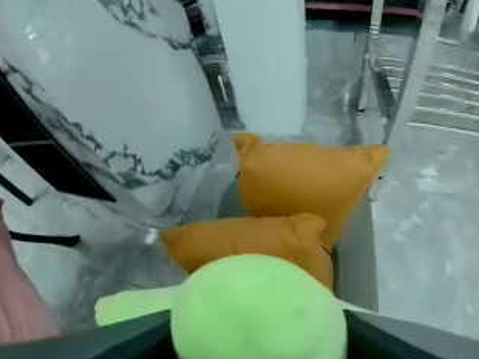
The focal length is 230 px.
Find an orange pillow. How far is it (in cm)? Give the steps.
Location: (286, 180)
Edge pixels: (238, 186), (361, 197)
Span in the image = √((361 - 238)² + (197 - 186)²) = 123 px
True span ≈ 15.8 cm
Depth = focal length × true span / span in the image = 230 × 15.8 / 123 = 29.5 cm
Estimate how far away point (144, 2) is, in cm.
38.2
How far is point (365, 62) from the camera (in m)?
0.694
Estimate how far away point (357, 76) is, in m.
0.766
